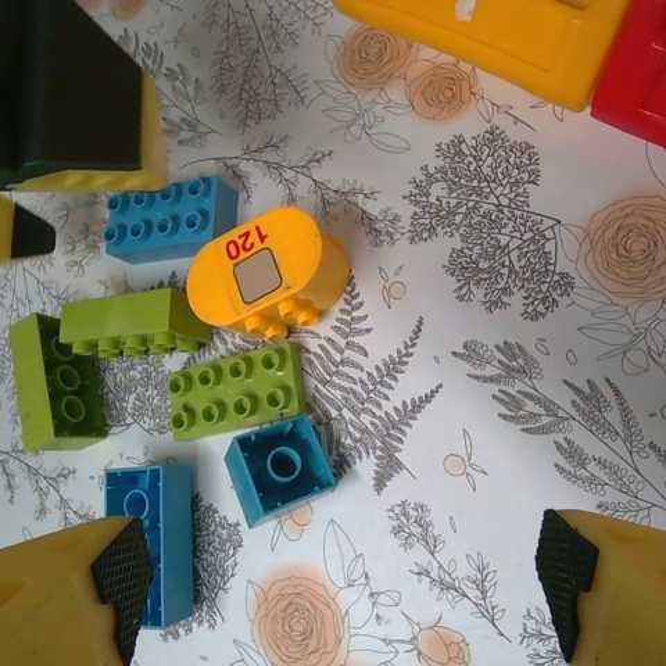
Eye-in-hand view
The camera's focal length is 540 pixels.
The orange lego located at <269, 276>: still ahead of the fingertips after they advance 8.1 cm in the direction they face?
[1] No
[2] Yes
[2] Yes
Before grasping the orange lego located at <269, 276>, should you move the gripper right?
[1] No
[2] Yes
[1] No
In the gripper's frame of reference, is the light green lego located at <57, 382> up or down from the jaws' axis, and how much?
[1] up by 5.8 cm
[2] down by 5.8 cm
[2] down by 5.8 cm
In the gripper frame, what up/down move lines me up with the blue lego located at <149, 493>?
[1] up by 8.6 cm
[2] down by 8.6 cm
[2] down by 8.6 cm
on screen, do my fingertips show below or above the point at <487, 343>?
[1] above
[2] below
[2] below
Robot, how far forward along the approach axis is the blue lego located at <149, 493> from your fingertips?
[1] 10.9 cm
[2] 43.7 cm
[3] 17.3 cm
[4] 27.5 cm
[1] 10.9 cm
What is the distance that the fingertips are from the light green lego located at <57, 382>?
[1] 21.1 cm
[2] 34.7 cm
[1] 21.1 cm
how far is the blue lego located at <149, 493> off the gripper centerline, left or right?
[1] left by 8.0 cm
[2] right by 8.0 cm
[1] left by 8.0 cm
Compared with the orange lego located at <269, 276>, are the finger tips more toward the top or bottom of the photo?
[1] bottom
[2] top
[1] bottom
